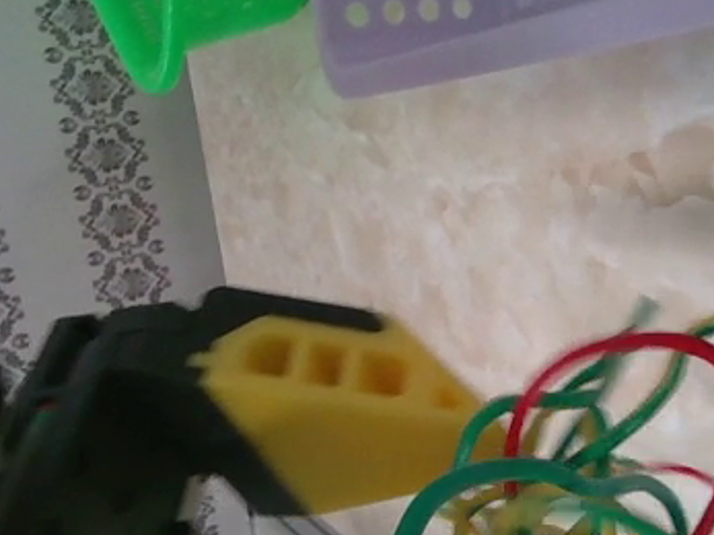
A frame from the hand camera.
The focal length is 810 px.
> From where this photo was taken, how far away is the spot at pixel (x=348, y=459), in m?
0.173 m
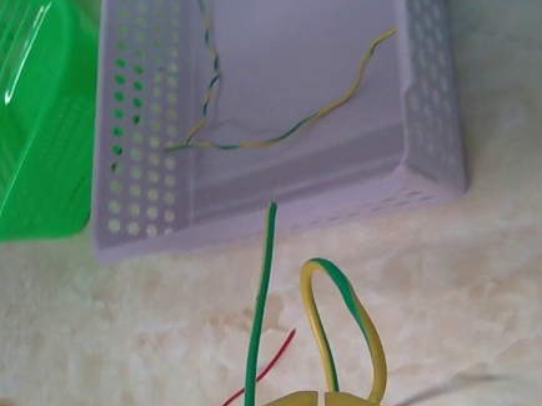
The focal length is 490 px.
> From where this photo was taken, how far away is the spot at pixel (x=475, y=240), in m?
0.252 m
